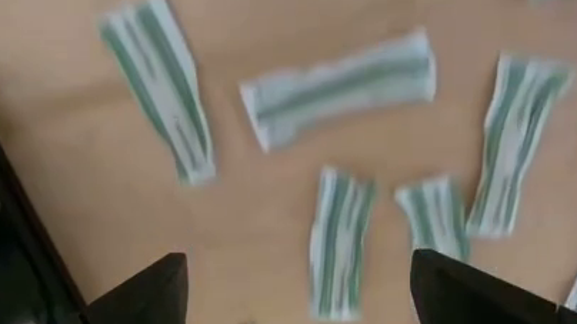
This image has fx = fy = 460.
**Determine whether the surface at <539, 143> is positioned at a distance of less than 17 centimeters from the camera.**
No

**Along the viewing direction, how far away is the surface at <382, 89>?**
21.9 centimeters

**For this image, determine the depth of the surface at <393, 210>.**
24.0 centimeters

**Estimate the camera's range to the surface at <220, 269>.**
25.0 centimeters

